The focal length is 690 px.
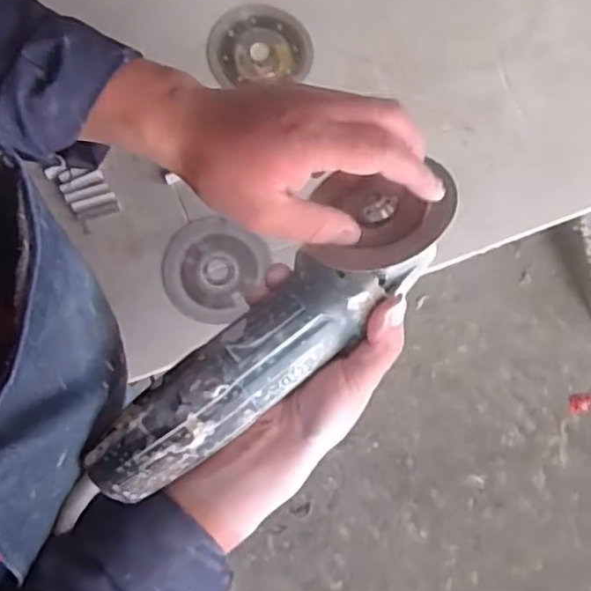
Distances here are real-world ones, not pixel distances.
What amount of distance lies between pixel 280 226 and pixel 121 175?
294 millimetres

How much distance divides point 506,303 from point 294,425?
126.0cm

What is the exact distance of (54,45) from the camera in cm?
38.6

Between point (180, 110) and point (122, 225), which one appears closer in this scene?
point (180, 110)

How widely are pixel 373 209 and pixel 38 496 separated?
0.254m

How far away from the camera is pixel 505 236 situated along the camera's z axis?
0.662 m

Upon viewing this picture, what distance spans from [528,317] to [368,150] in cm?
125.8

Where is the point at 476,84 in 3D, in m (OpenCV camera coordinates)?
(0.176, -0.204, 0.674)

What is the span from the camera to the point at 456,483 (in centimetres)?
154.0

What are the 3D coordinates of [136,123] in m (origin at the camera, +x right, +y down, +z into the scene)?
(-0.093, -0.100, 0.397)

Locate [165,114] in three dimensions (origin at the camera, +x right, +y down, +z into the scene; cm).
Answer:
(-7.5, -10.5, 39.5)

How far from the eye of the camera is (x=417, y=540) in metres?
1.529

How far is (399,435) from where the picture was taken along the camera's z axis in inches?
62.81

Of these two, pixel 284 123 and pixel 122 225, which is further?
pixel 122 225

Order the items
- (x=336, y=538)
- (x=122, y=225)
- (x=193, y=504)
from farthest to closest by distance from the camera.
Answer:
(x=336, y=538) → (x=122, y=225) → (x=193, y=504)

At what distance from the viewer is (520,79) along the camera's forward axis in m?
0.677

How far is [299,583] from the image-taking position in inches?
57.93

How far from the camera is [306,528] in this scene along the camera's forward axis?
60.30 inches

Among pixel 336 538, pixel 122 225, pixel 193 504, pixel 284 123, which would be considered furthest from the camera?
pixel 336 538

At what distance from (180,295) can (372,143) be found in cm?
29.1

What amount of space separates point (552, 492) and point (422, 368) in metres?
0.387

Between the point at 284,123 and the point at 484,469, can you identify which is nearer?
the point at 284,123

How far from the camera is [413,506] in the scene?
1558 millimetres
